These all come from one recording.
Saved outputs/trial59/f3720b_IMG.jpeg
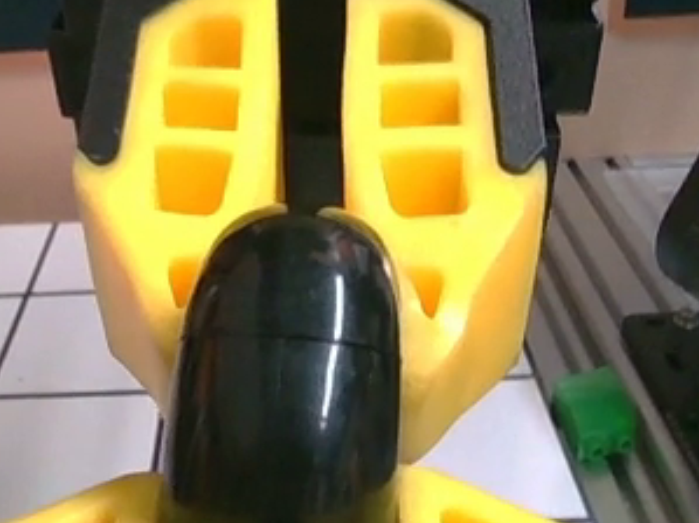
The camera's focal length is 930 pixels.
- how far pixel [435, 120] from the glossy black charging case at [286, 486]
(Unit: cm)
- 7.0 centimeters
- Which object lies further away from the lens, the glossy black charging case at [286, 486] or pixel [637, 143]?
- pixel [637, 143]
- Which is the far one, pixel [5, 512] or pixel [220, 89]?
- pixel [5, 512]
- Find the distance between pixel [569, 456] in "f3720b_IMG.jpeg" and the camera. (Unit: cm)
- 47.2 centimeters
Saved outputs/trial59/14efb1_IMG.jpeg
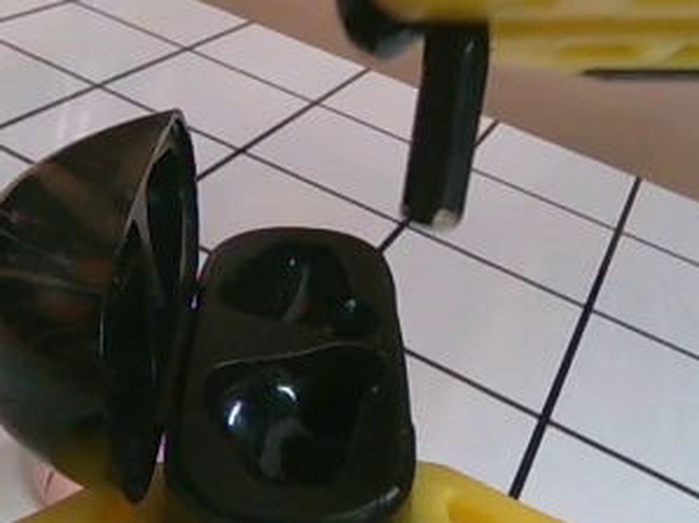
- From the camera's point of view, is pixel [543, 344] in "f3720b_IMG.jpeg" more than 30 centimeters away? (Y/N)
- Y
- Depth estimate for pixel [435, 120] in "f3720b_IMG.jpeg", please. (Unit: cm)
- 12.8 centimeters
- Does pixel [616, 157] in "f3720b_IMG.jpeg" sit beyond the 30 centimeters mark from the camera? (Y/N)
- Y
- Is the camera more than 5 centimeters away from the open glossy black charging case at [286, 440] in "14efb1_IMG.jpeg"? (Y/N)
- Y
